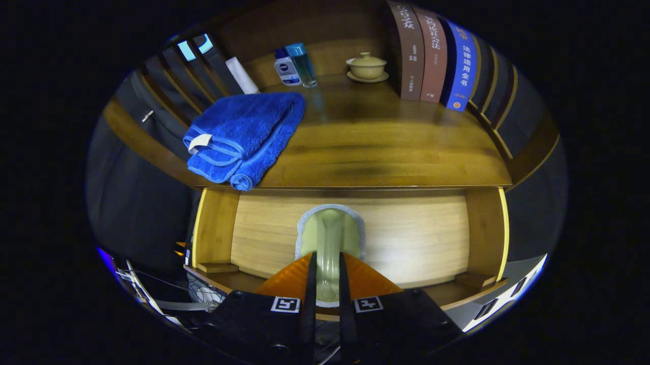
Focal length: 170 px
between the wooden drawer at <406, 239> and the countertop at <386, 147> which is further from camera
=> the wooden drawer
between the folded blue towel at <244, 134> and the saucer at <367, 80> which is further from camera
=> the saucer
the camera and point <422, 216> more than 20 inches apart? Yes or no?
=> no
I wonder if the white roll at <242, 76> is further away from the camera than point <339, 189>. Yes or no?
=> yes
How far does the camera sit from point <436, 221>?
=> about 24.7 centimeters
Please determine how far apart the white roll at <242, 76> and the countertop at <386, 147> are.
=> about 36.2 centimeters
